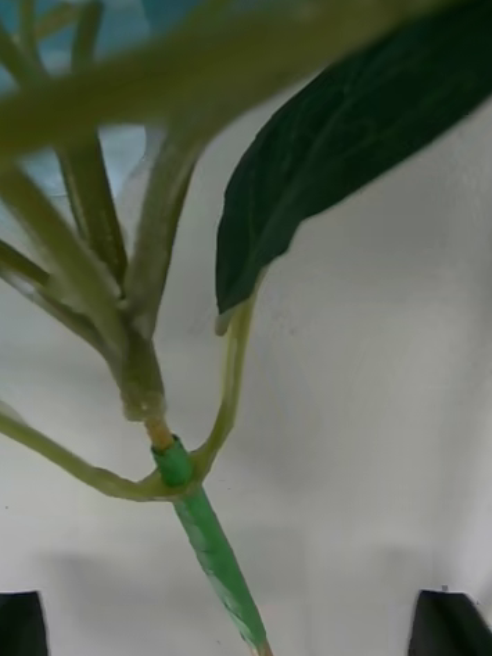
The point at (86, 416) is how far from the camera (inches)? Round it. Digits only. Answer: 4
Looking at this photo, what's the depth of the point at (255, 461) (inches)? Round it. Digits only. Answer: 5
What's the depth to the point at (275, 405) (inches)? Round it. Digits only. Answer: 4
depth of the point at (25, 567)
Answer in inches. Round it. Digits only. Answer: 5
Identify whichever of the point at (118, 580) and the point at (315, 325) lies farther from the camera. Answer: point at (118, 580)
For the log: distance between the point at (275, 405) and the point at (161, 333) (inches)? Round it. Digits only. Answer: 1
